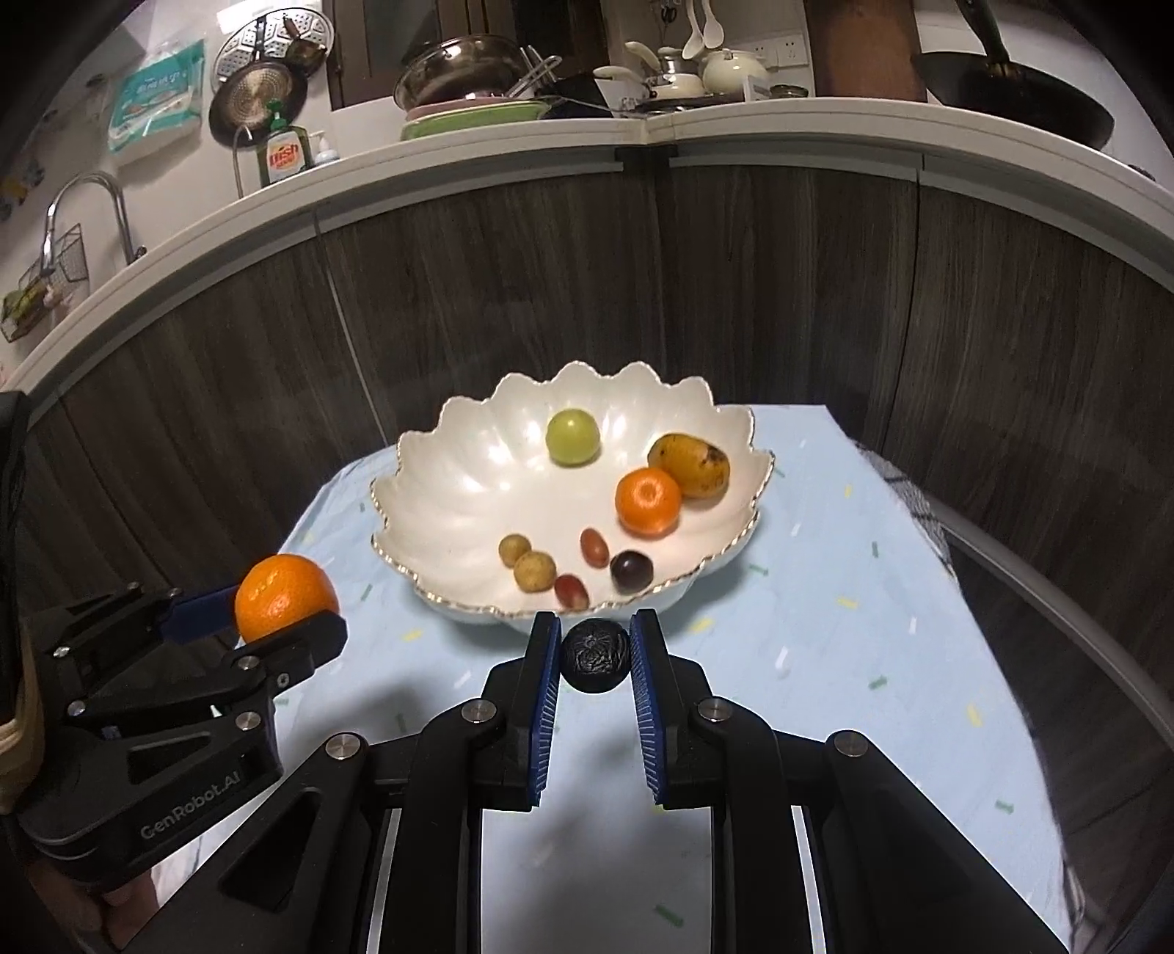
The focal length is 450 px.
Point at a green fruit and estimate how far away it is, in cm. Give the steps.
Pixel: (572, 432)
Edge pixels: (572, 409), (572, 465)
Apparent size = 465 - 409 = 56 px
Physical size: about 4.8 cm
Distance = focal length * physical size / apparent size = 450 * 4.8 / 56 = 38.6 cm
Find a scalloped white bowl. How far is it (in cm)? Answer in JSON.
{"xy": [470, 481], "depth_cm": 38.0}
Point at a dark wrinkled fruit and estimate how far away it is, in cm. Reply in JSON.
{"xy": [629, 564], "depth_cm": 27.1}
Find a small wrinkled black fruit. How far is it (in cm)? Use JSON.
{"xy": [596, 650], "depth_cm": 10.8}
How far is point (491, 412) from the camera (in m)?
0.401
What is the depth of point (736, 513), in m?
0.284
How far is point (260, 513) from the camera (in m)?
0.462
